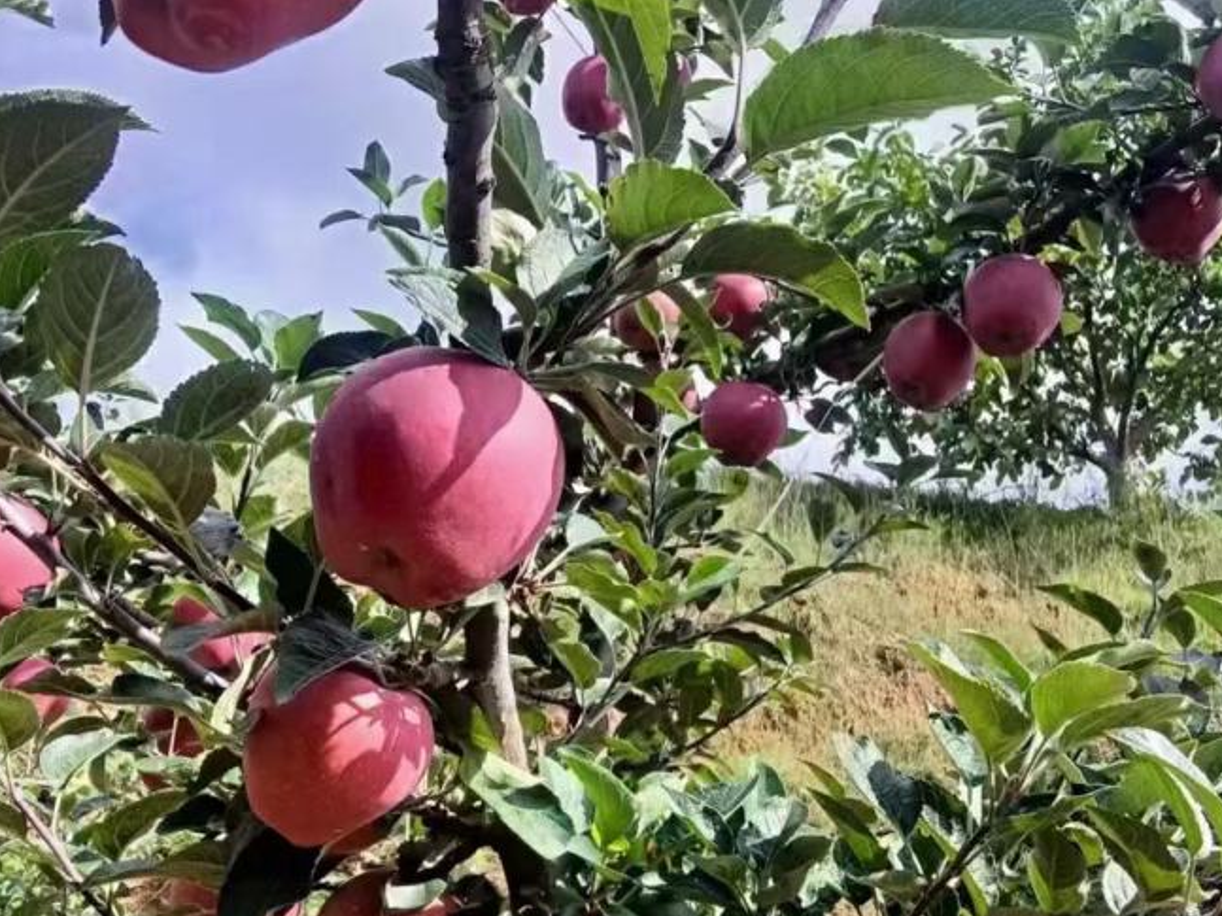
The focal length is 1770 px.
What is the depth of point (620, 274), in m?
0.522
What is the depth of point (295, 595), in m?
0.602
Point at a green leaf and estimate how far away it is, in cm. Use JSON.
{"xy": [862, 87], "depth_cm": 49.0}
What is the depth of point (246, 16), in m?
0.462
